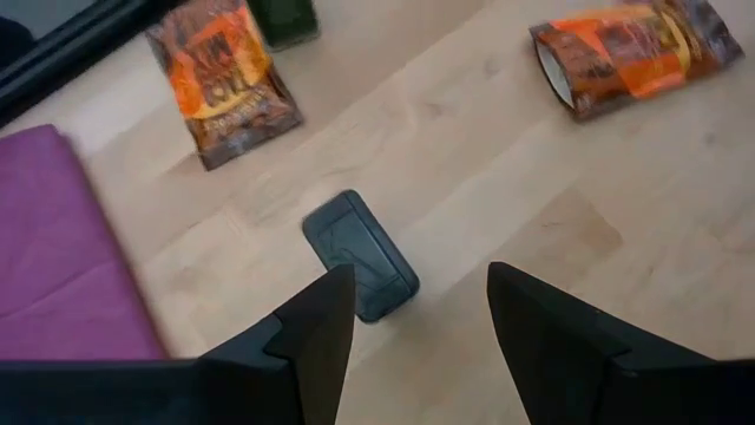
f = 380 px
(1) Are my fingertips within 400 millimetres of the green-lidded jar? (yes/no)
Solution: Yes
